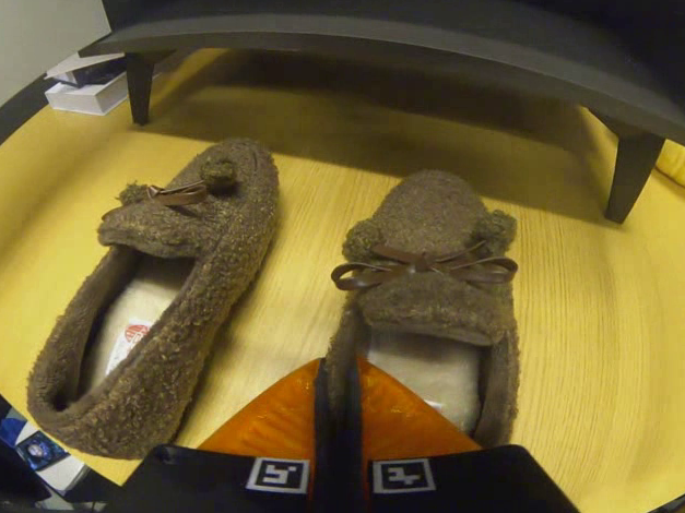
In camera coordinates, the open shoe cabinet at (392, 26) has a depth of 6.4 inches.
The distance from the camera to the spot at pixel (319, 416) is 4.2 inches.
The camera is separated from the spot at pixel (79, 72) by 10.6 inches.
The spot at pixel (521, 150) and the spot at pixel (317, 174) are 7.2 inches apart.
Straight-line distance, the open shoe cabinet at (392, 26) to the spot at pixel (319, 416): 8.8 inches.
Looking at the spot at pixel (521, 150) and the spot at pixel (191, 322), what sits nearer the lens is the spot at pixel (191, 322).
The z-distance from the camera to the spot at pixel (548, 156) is 10.5 inches.
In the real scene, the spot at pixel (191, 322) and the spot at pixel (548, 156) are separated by 12.2 inches, point to point.
